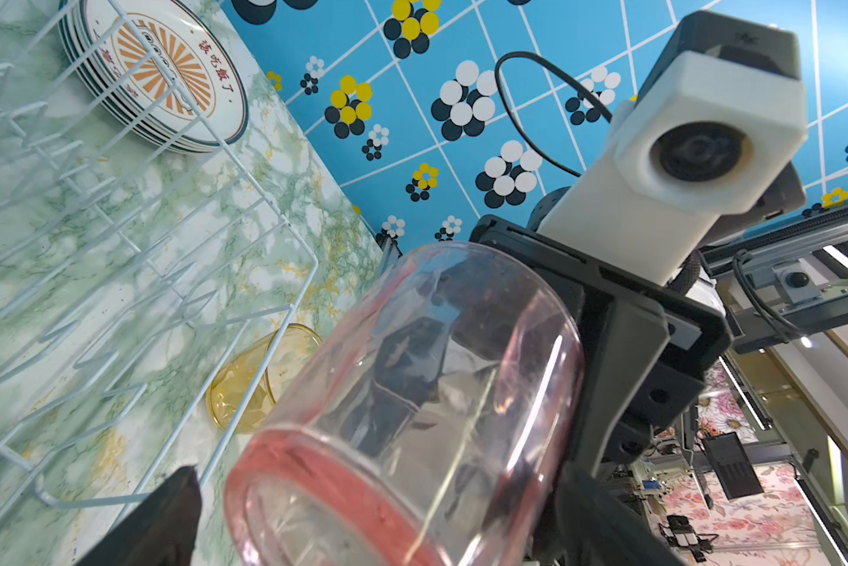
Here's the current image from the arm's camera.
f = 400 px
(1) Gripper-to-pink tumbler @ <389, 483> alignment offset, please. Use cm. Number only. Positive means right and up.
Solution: (0.3, 1.4)
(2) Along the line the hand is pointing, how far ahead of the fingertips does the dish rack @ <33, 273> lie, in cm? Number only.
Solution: 18.9
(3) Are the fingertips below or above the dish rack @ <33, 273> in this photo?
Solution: below
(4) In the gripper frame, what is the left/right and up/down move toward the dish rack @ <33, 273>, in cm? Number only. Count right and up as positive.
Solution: (-24.1, -4.9)
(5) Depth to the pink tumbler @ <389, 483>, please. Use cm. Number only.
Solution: 8.0
